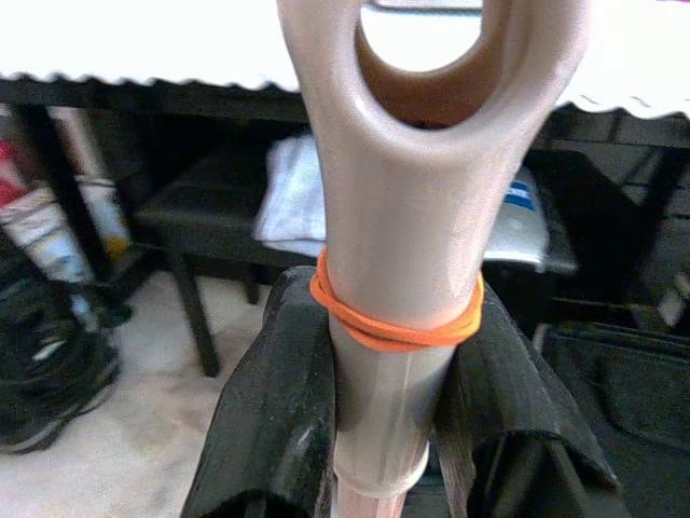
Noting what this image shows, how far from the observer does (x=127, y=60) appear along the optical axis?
2.127 ft

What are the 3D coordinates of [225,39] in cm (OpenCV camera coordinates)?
(-16.9, -30.2, 60.5)

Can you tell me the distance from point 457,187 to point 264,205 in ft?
2.109

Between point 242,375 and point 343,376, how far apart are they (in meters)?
0.017

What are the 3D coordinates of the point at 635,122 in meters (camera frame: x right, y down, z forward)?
(0.369, -0.174, 0.562)

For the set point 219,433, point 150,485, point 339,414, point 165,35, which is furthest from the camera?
point 150,485

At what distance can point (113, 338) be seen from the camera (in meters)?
0.984

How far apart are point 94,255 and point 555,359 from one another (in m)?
1.093

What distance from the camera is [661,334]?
847 mm

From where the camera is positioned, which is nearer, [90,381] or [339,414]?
[339,414]

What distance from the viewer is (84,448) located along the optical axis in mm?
888

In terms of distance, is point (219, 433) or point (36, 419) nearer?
point (219, 433)

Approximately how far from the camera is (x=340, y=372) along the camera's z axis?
0.238ft

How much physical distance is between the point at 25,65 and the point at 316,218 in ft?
1.752

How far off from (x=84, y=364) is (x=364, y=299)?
3.419 ft

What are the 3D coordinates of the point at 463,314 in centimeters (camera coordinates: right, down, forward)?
(1.7, 0.8, 6.4)

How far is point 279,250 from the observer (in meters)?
0.703

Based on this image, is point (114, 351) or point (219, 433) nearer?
point (219, 433)

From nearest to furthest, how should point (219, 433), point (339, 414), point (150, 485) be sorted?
point (219, 433) → point (339, 414) → point (150, 485)

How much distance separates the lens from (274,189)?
68.6cm

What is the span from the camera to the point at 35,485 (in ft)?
2.736

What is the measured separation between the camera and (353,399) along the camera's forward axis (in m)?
0.074

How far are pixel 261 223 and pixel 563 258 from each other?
440 mm
